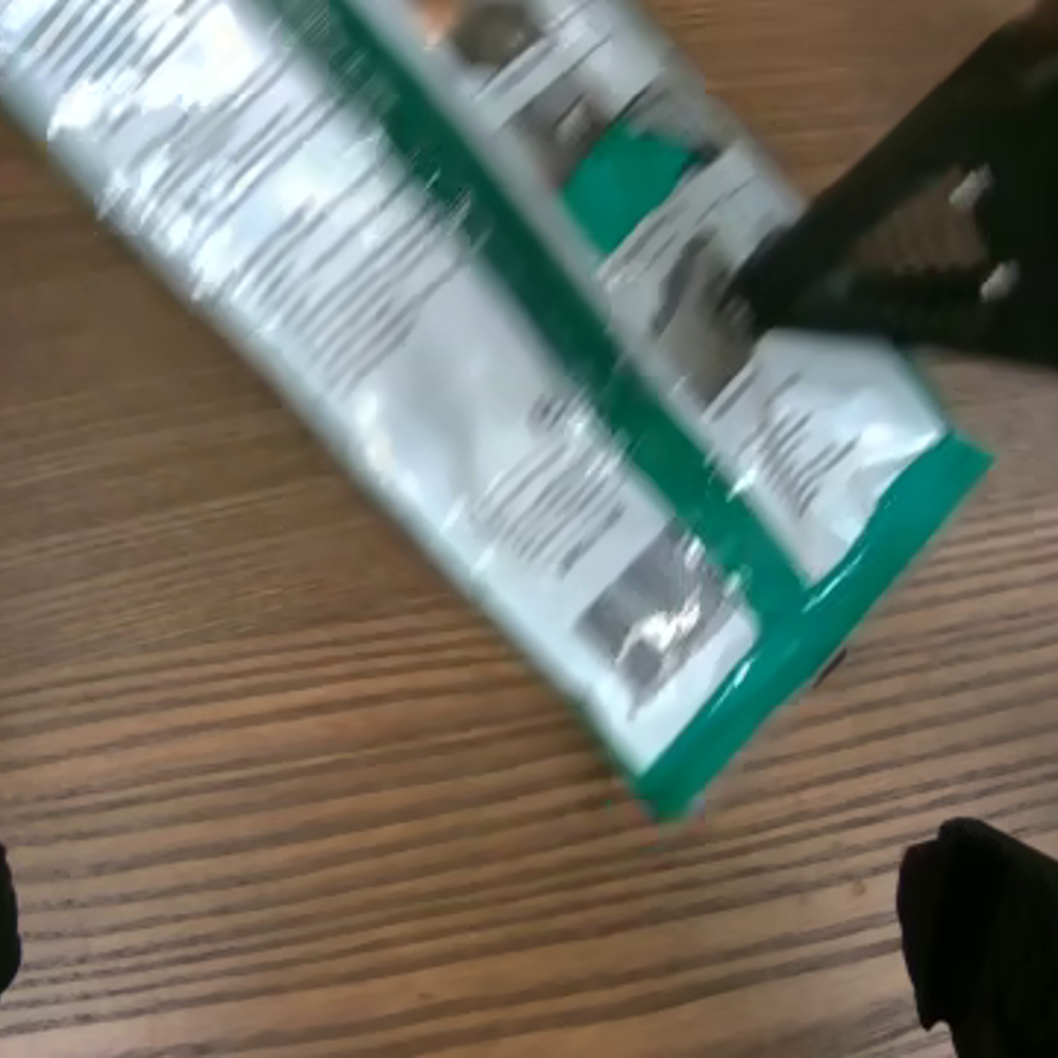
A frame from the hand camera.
Q1. Would the robot find the barcode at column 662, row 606 too wide for its fingers, which open to 2 centimetres? Return JSON.
A1. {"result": true}

Q2. Compared to the barcode, which way vertically is the package in the image, down or up? Return JSON.
A2. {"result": "up"}

Q3. which direction does the barcode need to be dragged to reach the package, right or left? Return JSON.
A3. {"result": "left"}

